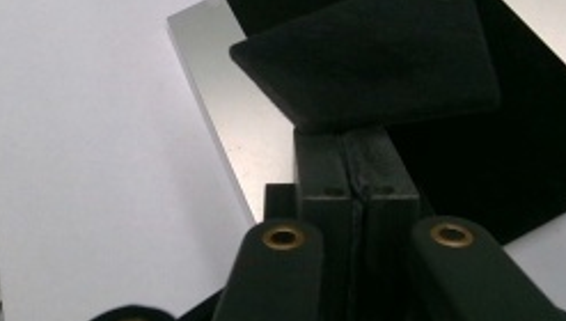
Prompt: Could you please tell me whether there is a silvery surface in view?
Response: Yes, there is.

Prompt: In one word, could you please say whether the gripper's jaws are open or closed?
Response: Closed

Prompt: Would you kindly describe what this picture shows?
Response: A dark gripper with brass-coloured rings at its joints is holding a black, angular piece above a flat silver and black object on a pale surface.

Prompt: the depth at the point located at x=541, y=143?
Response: 17.9 centimetres

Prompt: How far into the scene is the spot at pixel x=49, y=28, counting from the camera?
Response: 25.2 centimetres

